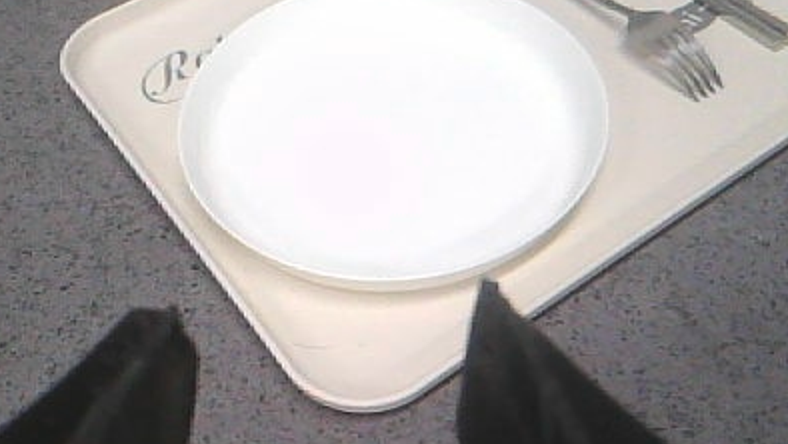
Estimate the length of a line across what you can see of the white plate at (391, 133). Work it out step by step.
Real span ≈ 18.1 cm
Opposite edges: (181, 133), (607, 133)
Span in the image = 607 - 181 = 426 px
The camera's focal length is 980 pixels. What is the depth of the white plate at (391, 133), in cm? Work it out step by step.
Distance from the camera = focal length * real span / span in the image = 980 * 18.1 / 426 = 41.6 cm
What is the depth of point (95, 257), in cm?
40.9
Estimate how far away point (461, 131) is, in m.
0.428
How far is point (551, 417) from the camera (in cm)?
9.3
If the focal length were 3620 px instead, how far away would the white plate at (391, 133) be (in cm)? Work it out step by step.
Distance from the camera = focal length * real span / span in the image = 3620 * 18.1 / 426 = 153.8 cm
